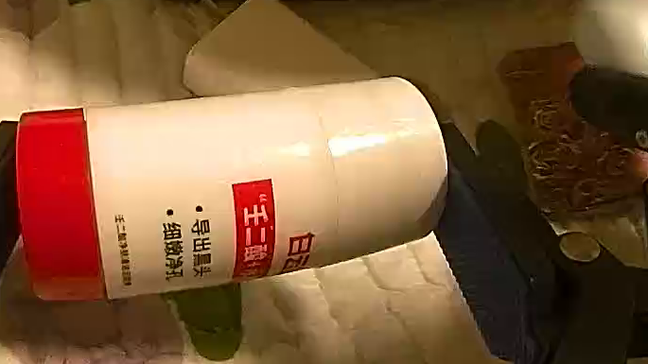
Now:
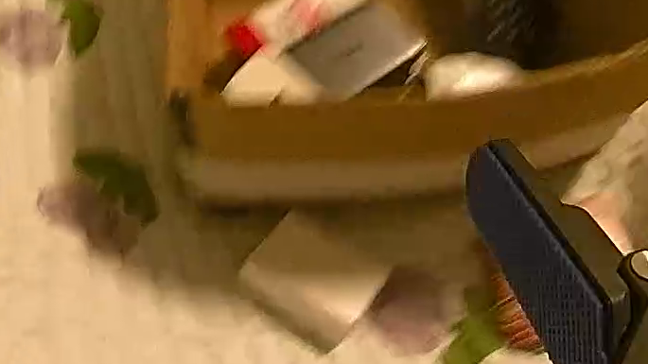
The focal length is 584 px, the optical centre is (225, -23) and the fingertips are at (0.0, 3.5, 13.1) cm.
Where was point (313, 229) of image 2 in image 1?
[287, 13]
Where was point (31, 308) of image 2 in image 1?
out of view
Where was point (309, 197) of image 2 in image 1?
out of view
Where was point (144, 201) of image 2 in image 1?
out of view
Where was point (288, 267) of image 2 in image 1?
[253, 64]
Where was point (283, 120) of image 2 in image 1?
out of view
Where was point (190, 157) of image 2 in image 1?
out of view
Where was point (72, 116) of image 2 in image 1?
out of view
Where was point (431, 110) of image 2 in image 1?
out of view
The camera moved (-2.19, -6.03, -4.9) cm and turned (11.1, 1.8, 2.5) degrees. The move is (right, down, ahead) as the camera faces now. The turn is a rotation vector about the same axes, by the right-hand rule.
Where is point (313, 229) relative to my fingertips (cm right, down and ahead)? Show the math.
Same point in image 1: (287, 13)
Lens distortion: too large to triangulate
Depth by eye ~ 23.5 cm
Right of the camera ~ 3.8 cm
Down from the camera ~ 10.9 cm
From the fingertips = (right, down, depth) - fingertips = (3.8, 10.9, 23.5) - (0.0, 3.5, 13.1) = (3.8, 7.4, 10.4) cm
Is that point where the fingertips would close? no
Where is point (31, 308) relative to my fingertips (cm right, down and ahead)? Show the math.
Same point in image 1: out of view, so can't triangulate
Depth by eye ~ 17.7 cm
Right of the camera ~ -7.0 cm
Down from the camera ~ 11.9 cm
From the fingertips = (right, down, depth) - fingertips = (-7.0, 11.9, 17.7) - (0.0, 3.5, 13.1) = (-7.0, 8.4, 4.6) cm
Is that point where the fingertips would close? no
